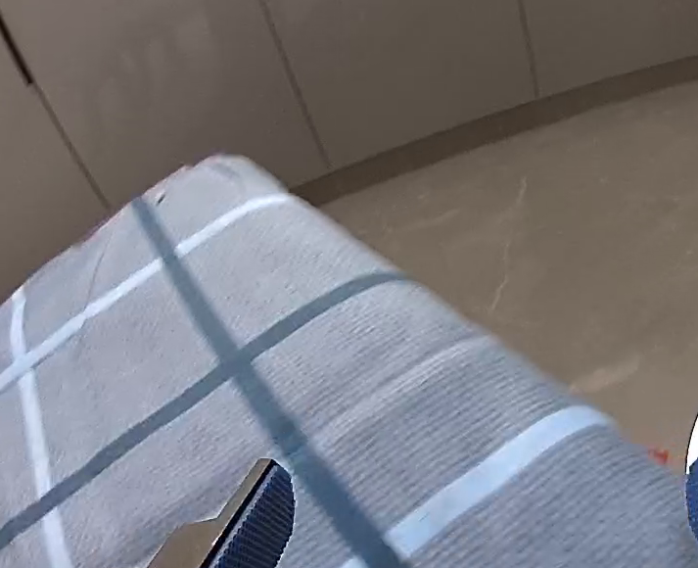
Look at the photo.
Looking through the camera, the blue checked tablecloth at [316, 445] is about 0.198 metres away.
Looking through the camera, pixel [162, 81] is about 0.977 metres away.
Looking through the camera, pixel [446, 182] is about 1.129 metres away.
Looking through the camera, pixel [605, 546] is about 0.139 metres away.
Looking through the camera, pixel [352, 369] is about 0.217 metres away.
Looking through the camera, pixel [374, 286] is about 0.249 metres away.
